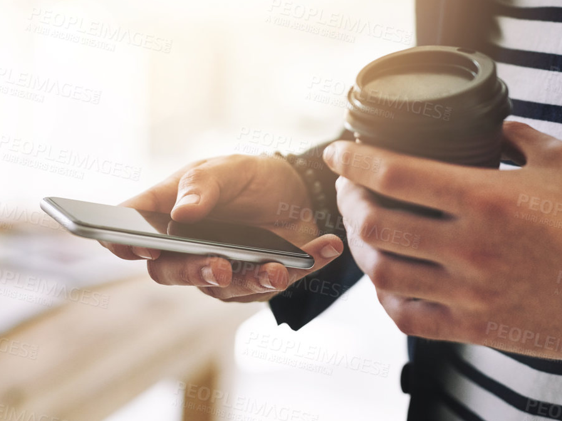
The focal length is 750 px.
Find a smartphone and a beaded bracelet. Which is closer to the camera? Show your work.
Smartphone: pixel (172, 232), depth ≈ 40.0 cm
Beaded bracelet: pixel (316, 192), depth ≈ 48.6 cm
Depths: 40.0 < 48.6
Closer to the camera: smartphone
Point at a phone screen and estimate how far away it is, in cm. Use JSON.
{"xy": [174, 227], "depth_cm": 41.0}
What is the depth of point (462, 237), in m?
0.320
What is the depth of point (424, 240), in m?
0.324
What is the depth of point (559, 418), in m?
0.393
